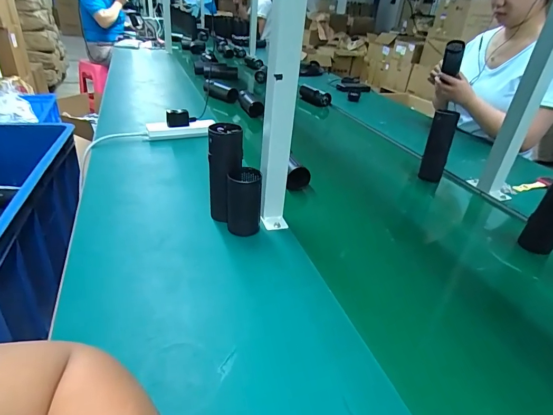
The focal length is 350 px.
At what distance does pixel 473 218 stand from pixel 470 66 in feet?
2.41

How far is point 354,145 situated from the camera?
1412 millimetres

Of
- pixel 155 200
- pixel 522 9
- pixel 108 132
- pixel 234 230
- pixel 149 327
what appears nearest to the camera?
pixel 149 327

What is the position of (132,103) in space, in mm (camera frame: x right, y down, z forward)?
(-485, -350, 1186)

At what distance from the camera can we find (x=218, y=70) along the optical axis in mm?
1619

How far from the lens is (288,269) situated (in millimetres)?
527

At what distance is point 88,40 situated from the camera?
8.005 ft

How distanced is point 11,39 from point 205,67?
130.3cm

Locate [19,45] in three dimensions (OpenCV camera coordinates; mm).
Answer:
(-1539, -970, 2117)

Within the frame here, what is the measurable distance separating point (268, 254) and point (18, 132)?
2.549ft

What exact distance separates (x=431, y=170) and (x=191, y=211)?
584mm

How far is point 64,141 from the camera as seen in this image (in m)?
0.86

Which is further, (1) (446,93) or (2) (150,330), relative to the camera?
(1) (446,93)

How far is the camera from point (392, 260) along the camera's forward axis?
1272mm

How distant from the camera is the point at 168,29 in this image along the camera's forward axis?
2.48 m

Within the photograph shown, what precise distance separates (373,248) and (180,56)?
199.1 centimetres

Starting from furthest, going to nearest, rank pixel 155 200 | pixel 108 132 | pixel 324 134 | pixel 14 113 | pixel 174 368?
pixel 14 113, pixel 324 134, pixel 108 132, pixel 155 200, pixel 174 368

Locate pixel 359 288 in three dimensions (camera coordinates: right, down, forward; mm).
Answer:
(316, 308, 1343)

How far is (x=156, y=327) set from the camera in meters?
0.42

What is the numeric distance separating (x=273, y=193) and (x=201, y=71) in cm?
124.0

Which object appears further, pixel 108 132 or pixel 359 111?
pixel 359 111

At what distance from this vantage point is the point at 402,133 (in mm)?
1229
